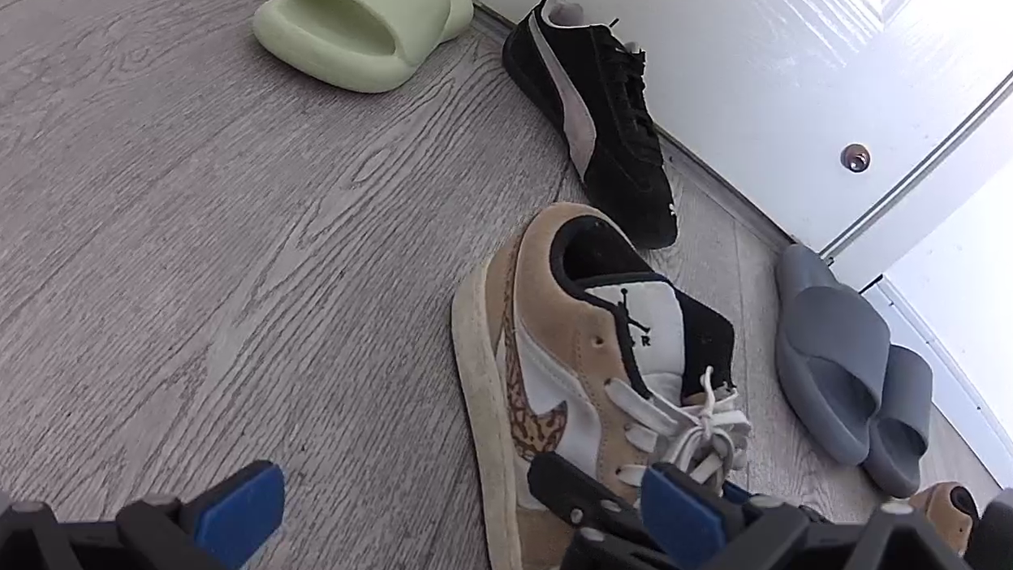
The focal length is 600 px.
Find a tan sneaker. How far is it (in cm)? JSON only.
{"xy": [582, 354], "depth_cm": 22.7}
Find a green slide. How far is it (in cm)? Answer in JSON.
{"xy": [370, 13], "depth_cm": 37.5}
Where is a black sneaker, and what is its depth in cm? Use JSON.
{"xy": [586, 79], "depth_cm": 45.8}
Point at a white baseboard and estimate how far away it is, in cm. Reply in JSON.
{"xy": [956, 398], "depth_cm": 68.2}
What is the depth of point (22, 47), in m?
0.268
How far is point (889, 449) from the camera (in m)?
0.466
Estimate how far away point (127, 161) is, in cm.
27.1
